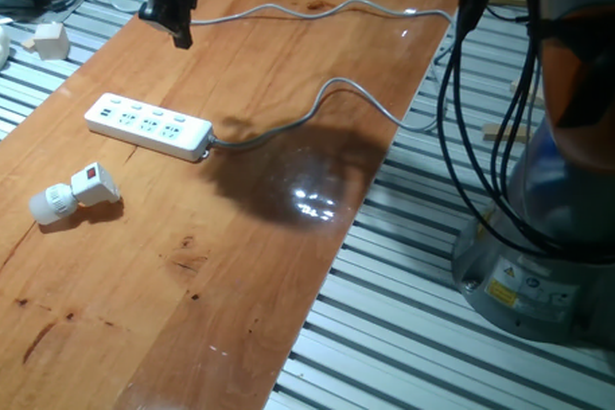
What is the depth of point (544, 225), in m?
0.669
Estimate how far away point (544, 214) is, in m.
0.668
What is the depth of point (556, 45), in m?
0.502
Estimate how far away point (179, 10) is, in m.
0.786
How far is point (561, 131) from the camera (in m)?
0.522
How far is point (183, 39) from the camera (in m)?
0.829
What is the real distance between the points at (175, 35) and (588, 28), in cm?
50.7
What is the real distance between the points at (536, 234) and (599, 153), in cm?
18.9
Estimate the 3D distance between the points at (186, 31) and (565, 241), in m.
0.533
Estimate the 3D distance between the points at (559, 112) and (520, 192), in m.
0.190
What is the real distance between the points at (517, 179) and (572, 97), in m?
0.207
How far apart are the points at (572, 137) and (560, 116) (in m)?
0.021
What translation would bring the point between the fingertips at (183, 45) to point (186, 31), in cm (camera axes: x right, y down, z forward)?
0.5, -1.6, -1.4
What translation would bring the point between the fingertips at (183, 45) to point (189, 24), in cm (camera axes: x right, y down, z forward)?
1.0, -2.3, -2.2
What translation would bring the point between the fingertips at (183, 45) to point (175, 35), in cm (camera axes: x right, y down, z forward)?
-0.6, -0.6, -3.2
